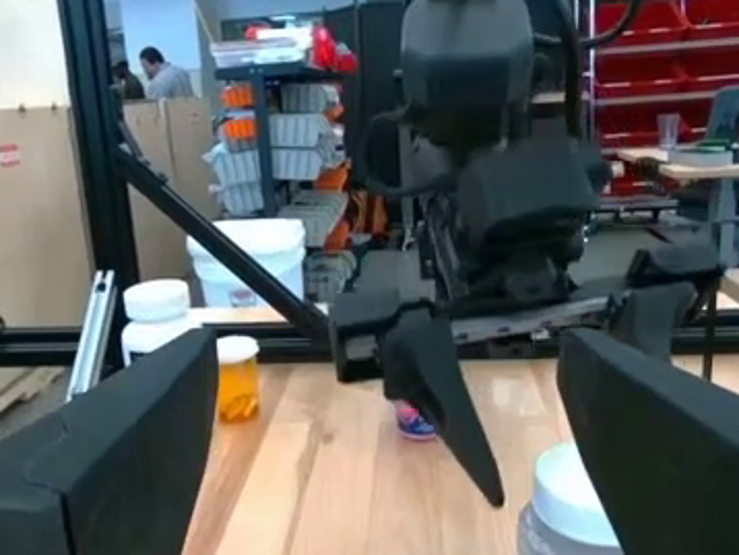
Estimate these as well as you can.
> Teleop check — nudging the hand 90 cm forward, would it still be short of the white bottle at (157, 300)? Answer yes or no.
no
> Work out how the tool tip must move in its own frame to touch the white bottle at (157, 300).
It's 14.1 cm to the left, 17.4 cm down and 37.9 cm forward.
